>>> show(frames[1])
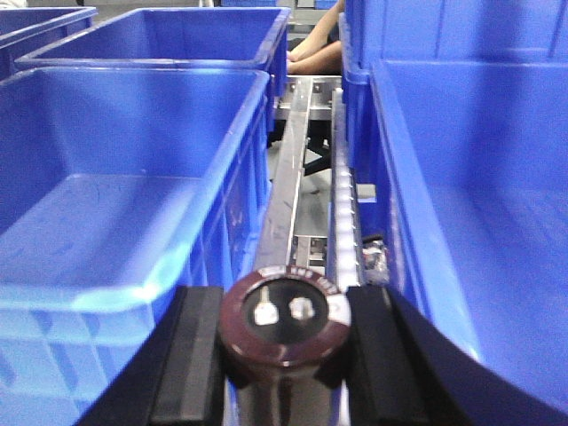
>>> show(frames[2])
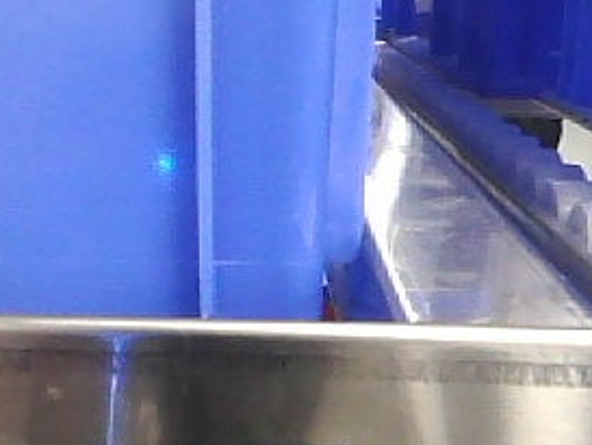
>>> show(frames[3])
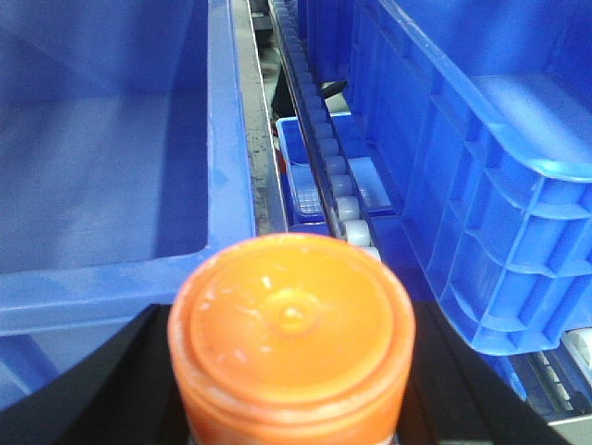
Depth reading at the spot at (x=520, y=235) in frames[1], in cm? 52.9 cm
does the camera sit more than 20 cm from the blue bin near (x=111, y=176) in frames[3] yes
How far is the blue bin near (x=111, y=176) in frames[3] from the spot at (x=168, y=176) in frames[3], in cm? 6.1 cm
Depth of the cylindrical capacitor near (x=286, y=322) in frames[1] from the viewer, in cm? 9.6 cm
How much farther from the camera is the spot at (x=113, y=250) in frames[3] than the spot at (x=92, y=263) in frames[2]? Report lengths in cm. 18.7 cm
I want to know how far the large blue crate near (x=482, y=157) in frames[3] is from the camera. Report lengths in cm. 27.9 cm
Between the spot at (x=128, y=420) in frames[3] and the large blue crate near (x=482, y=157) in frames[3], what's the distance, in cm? 25.8 cm
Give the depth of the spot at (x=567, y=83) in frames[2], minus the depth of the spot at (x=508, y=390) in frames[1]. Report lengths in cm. 50.0 cm
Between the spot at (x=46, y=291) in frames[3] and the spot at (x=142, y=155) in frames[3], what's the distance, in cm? 34.8 cm
